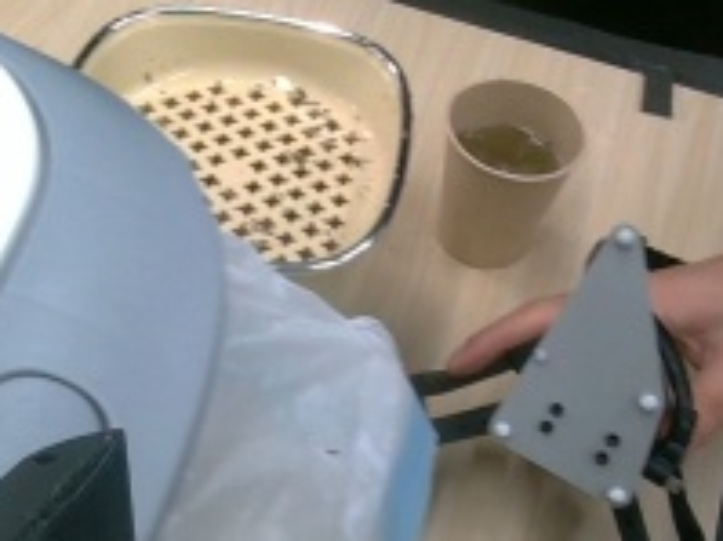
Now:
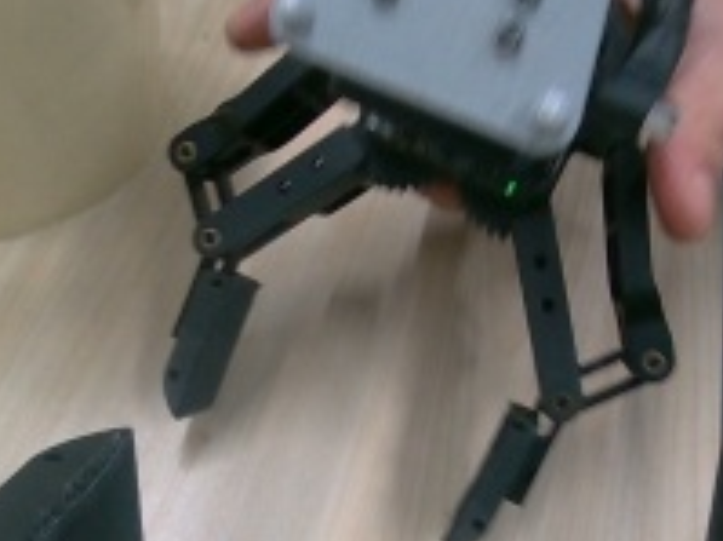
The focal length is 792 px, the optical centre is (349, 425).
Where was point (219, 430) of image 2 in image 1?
out of view
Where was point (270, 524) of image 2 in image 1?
out of view
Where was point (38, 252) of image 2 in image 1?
hidden
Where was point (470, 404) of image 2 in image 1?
out of view
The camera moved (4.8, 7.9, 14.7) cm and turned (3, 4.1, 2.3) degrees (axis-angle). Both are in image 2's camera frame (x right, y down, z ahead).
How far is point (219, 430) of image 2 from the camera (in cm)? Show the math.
In image 1: out of view, so can't triangulate
Depth by eye ≈ 22.7 cm
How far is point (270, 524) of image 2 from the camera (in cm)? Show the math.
In image 1: out of view, so can't triangulate
Depth by eye ≈ 21.4 cm
